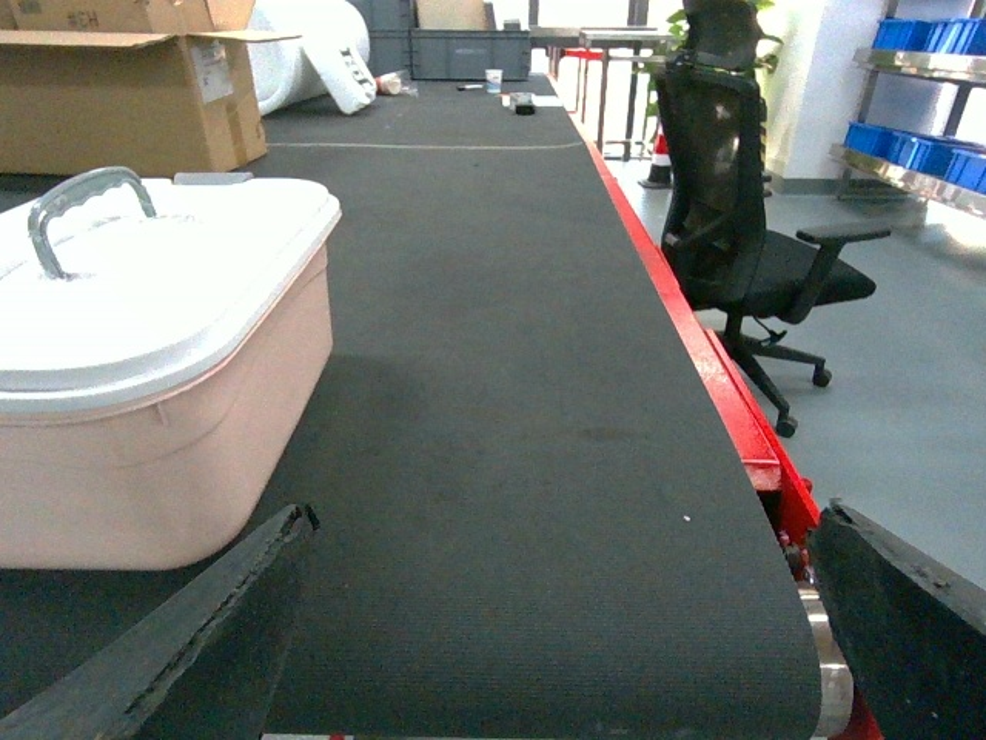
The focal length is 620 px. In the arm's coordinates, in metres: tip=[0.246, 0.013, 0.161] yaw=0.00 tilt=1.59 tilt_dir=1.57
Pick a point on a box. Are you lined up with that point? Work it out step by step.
Box: at (162, 446)
Spot straight below the gripper: below the image
Error right in the image ≈ -0.173 m
Error up in the image ≈ 0.162 m
Image right, in the arm's axes = (cos(yaw), sin(yaw)) = (cos(0.00), sin(0.00)) = (1.000, 0.000)
Image up, in the arm's axes = (-sin(yaw), cos(yaw)) = (0.000, 1.000)
Move = error right × image right + error up × image up = -0.173 × (1.000, 0.000) + 0.162 × (0.000, 1.000) = (-0.173, 0.162) m
Target = tip + move = (0.246, 0.013) + (-0.173, 0.162) = (0.073, 0.175) m
Distance to move = √((-0.173)² + 0.162²) = 0.237 m
Lined up (within 0.02 m)? 0.237 ≥ 0.02, so no
